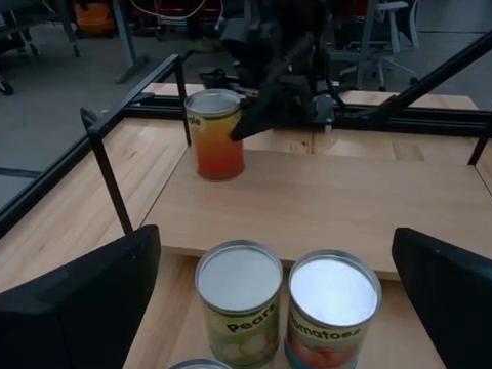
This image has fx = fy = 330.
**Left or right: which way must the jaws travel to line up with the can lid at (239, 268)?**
I'm going with left.

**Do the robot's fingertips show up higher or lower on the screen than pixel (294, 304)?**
In the image, the robot's fingertips appear higher than pixel (294, 304).

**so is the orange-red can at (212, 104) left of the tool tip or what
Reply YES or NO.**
YES

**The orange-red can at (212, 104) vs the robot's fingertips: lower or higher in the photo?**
In the photo, the orange-red can at (212, 104) appears higher than the robot's fingertips.

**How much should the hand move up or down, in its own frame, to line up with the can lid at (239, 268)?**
Move 9.5 cm down.

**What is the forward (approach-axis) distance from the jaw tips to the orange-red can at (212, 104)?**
Approximately 30.3 cm.

